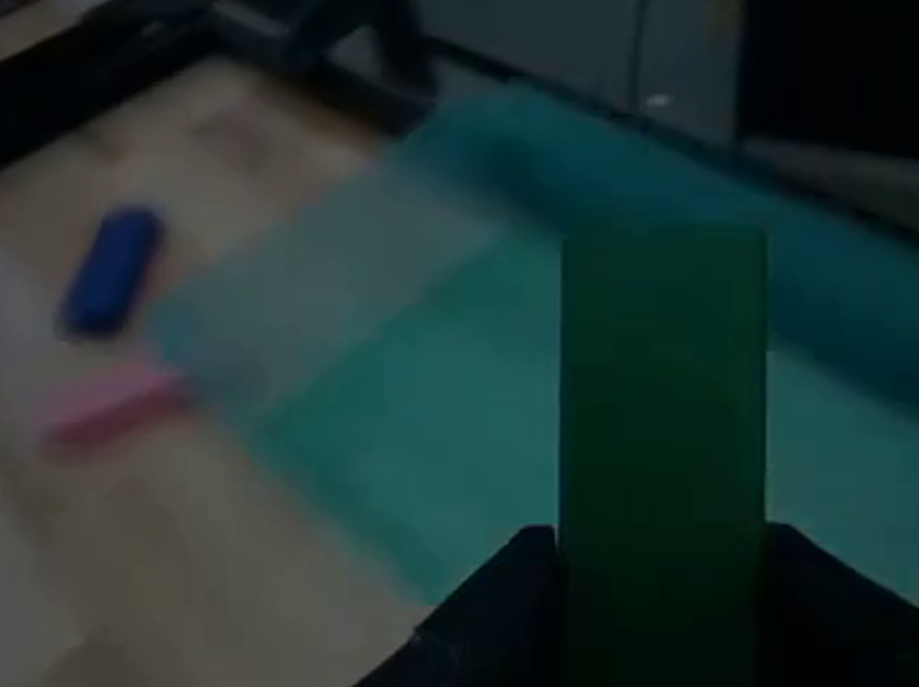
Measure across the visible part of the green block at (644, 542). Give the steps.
Actual span ≈ 2.2 cm
Edge pixels: (562, 542), (761, 543)
Span in the image = sqrt((761 - 562)^2 + (543 - 542)^2) = 199 px
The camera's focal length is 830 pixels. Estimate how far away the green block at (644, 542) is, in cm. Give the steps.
Depth = focal length * actual span / span in the image = 830 * 2.2 / 199 = 9.2 cm
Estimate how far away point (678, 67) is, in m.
1.98
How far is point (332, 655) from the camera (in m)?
0.27
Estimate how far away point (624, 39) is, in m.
2.10
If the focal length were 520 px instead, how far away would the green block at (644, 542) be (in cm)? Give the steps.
Depth = focal length * actual span / span in the image = 520 * 2.2 / 199 = 5.7 cm
